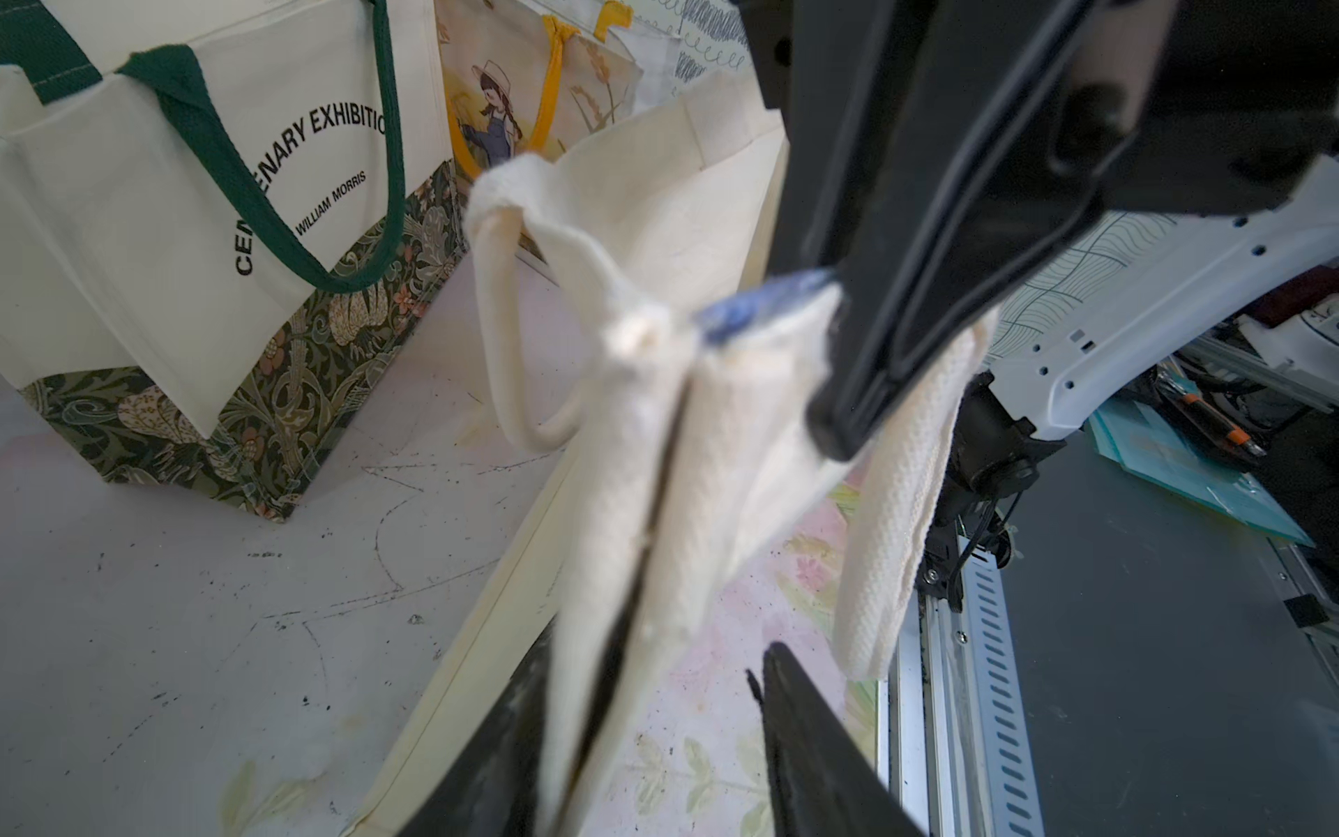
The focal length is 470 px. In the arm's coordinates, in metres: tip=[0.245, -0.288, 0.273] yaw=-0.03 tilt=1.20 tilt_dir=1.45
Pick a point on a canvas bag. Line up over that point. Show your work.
Canvas bag: pixel (141, 280)
Spot straight below the gripper: (661, 672)
Error right in the image ≈ -0.223 m
Error up in the image ≈ 0.153 m
Image right, in the arm's axes = (cos(yaw), sin(yaw)) = (cos(-0.03), sin(-0.03)) = (1.000, -0.030)
Image up, in the arm's axes = (-sin(yaw), cos(yaw)) = (0.030, 1.000)
Move = error right × image right + error up × image up = -0.223 × (1.000, -0.030) + 0.153 × (0.030, 1.000) = (-0.218, 0.160) m
Goal = tip + move = (0.245, -0.288) + (-0.218, 0.160) = (0.027, -0.128) m
Distance to move = √((-0.218)² + 0.160²) = 0.270 m
Lined up to begin with (within 0.02 m)? 0.270 ≥ 0.02, so no
